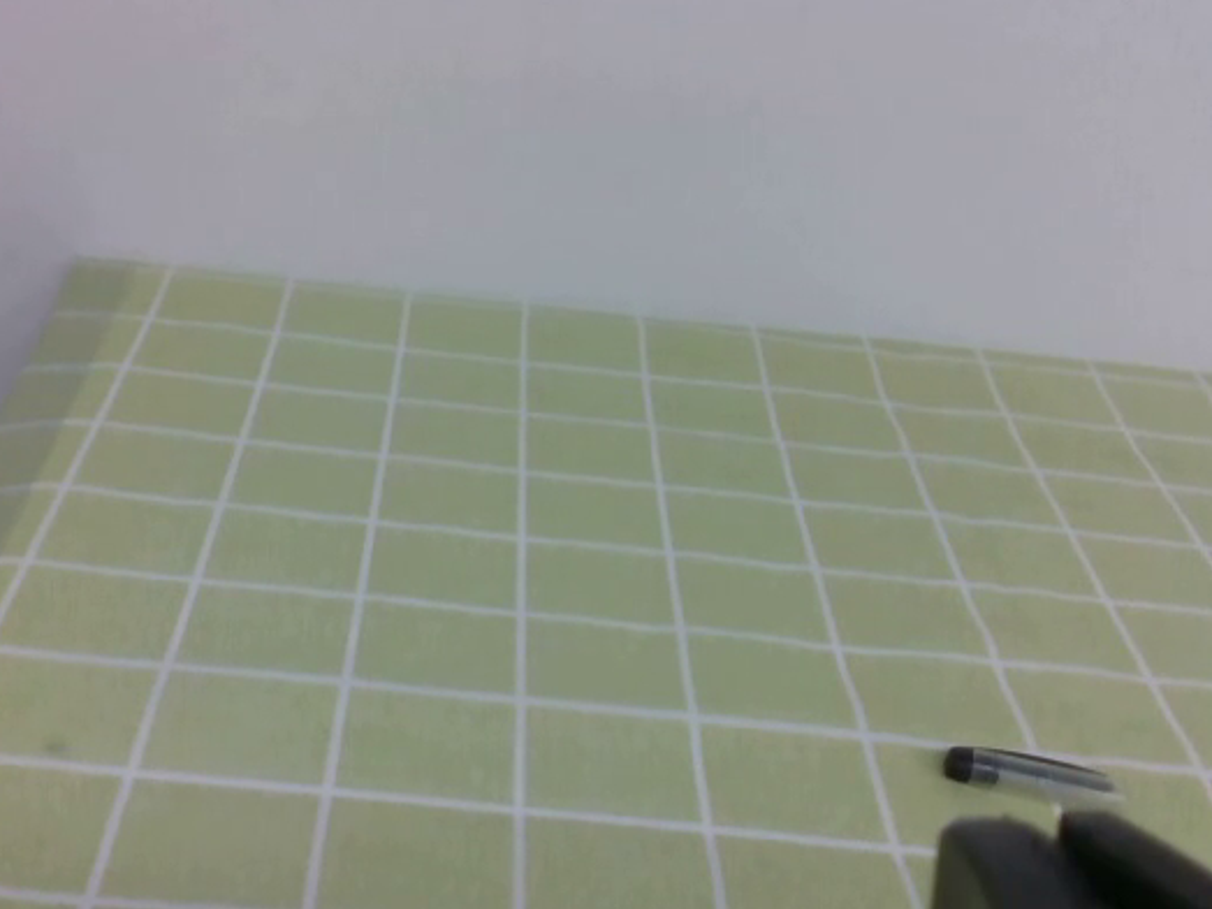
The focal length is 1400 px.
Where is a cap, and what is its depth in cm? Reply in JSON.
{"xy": [1025, 768], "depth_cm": 40.6}
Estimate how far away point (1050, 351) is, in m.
0.617
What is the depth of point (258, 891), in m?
0.338
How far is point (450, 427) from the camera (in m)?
0.517
